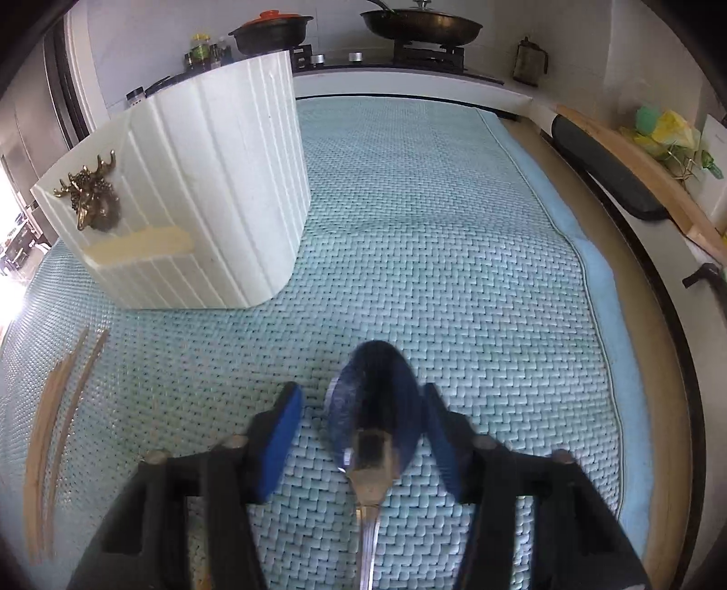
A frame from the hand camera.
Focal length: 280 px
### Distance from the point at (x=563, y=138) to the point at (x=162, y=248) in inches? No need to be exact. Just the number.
19

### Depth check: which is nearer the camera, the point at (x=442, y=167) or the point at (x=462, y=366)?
point at (x=462, y=366)

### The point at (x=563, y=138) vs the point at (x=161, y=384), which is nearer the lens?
point at (x=161, y=384)

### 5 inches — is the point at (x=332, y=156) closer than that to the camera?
Nope.

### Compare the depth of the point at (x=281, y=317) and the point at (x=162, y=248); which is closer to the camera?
point at (x=162, y=248)

